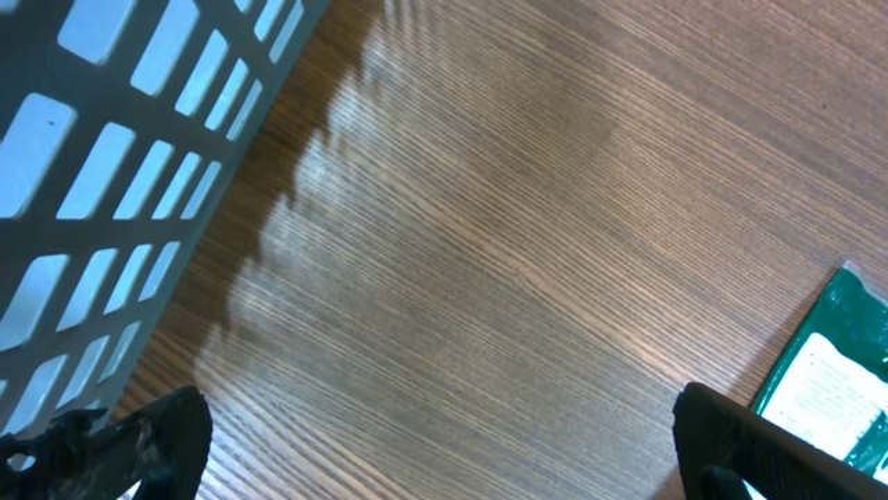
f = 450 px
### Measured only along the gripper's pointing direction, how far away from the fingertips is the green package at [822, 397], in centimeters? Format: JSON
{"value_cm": 10.8}

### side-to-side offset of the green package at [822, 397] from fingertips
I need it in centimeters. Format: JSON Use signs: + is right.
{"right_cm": 20.0}

